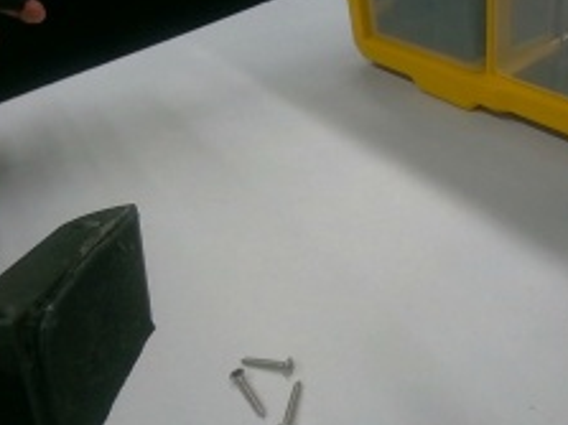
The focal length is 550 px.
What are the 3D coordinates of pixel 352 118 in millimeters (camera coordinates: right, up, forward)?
(49, 65, 390)

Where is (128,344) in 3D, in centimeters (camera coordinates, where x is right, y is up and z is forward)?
(-2.7, -2.4, 9.9)

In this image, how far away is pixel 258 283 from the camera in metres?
0.277

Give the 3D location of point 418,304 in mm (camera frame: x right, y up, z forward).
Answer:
(60, -41, 239)

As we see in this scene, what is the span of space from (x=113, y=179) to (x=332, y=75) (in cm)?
18.9

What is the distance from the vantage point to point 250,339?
0.248 metres

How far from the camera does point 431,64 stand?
37.4cm

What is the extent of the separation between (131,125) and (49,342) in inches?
16.11

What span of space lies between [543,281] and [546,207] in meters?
0.053

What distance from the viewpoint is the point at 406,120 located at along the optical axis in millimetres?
369

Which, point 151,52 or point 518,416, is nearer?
point 518,416

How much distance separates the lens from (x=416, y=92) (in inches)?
15.67

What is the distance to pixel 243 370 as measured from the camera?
0.233 metres

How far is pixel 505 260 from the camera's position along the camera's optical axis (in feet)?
0.807

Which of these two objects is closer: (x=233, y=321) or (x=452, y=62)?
(x=233, y=321)

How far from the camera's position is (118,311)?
9.5 centimetres

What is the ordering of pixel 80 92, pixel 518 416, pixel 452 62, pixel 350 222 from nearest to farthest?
pixel 518 416, pixel 350 222, pixel 452 62, pixel 80 92

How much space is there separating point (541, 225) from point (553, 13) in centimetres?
11.5

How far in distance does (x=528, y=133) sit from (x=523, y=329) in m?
0.153

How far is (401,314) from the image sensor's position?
23.7 cm

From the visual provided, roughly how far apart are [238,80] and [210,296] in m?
0.264

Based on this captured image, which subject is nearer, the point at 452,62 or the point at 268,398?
the point at 268,398

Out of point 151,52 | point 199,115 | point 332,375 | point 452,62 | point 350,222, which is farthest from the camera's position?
point 151,52
